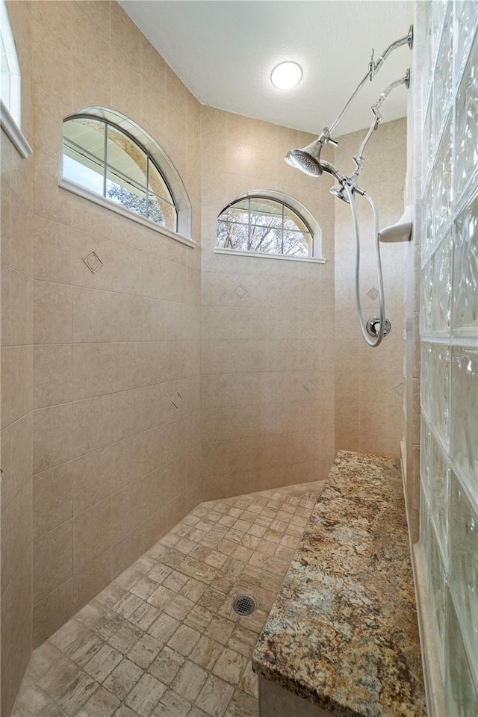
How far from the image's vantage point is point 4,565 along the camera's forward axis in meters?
1.08

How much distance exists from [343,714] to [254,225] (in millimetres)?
2870

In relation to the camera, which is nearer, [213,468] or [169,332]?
[169,332]

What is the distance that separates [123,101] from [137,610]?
282 centimetres

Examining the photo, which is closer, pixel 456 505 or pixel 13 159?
pixel 456 505

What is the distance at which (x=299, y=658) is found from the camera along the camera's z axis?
685 mm

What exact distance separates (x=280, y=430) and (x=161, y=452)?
1143 millimetres

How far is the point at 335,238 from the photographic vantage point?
2887mm

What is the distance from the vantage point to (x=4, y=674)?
3.49ft

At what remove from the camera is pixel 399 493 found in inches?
55.5

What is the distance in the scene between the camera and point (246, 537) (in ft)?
6.70

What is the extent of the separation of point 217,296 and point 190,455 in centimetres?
131

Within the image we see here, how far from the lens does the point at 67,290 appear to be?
4.80 feet

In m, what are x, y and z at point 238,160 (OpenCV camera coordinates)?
(0.00, -1.67, 2.52)

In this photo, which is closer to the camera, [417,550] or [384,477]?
[417,550]

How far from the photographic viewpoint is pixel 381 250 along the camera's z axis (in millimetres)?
2711

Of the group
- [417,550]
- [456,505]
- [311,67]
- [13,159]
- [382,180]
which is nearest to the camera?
[456,505]

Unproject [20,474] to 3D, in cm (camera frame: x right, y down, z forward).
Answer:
(-89, 48, 122)

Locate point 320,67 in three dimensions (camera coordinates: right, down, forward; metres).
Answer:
(0.56, -2.01, 2.06)

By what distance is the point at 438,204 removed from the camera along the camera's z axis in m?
0.58

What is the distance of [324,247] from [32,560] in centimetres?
303

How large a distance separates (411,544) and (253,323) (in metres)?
1.93

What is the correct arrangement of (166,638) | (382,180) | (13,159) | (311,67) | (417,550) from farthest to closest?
(382,180) > (311,67) > (166,638) > (13,159) > (417,550)
